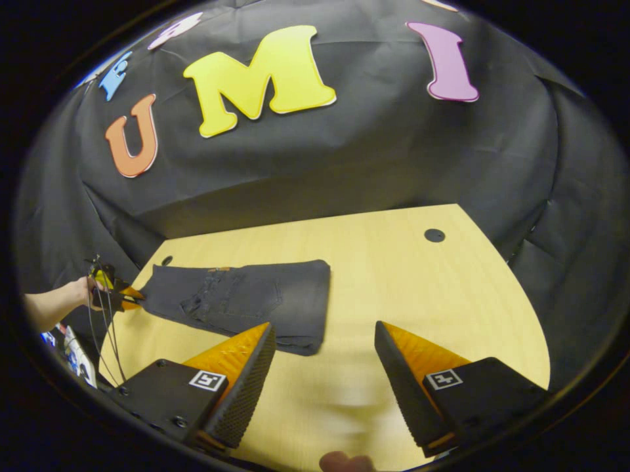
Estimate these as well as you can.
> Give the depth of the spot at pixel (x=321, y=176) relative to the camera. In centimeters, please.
51.8
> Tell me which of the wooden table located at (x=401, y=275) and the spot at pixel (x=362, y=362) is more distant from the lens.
wooden table located at (x=401, y=275)
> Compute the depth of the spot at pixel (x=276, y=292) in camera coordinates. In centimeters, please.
37.7
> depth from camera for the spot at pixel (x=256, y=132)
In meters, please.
0.446
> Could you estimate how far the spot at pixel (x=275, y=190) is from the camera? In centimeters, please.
55.8
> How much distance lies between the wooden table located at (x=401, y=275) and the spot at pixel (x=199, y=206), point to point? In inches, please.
24.6
